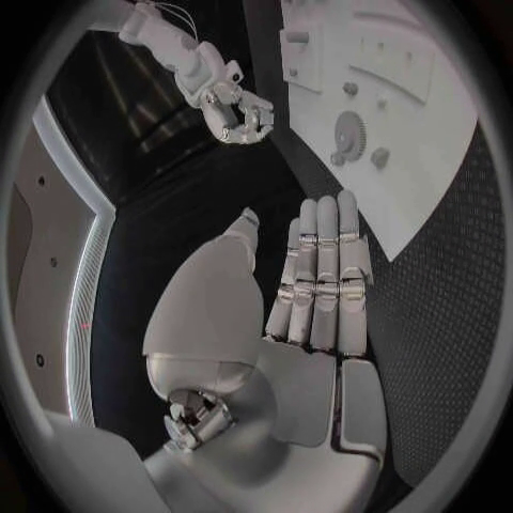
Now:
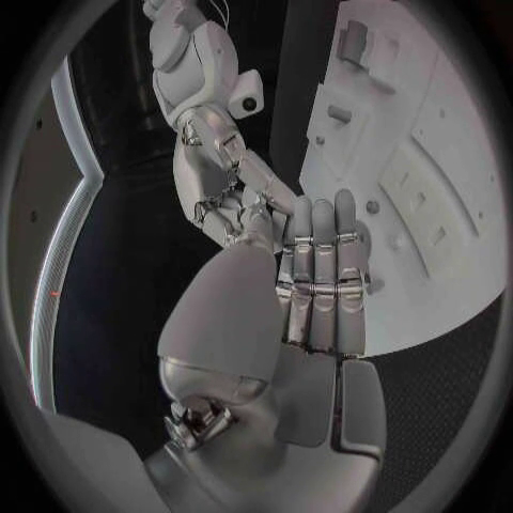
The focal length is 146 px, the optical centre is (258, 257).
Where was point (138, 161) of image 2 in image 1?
[144, 185]
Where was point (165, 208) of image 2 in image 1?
[177, 214]
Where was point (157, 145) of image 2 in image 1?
[158, 164]
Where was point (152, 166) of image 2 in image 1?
[158, 183]
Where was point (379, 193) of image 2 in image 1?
[352, 73]
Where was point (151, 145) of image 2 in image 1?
[153, 166]
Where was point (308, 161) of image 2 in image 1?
[292, 101]
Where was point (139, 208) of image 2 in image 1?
[153, 223]
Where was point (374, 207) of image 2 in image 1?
[352, 88]
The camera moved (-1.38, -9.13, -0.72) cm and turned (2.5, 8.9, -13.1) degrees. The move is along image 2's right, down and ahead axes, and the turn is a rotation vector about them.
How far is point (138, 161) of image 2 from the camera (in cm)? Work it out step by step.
Same point in image 1: (144, 185)
Lens distortion: too large to triangulate
Depth: about 127.7 cm
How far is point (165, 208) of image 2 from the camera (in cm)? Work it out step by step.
Same point in image 1: (177, 214)
Lens distortion: too large to triangulate
Depth: about 93.6 cm
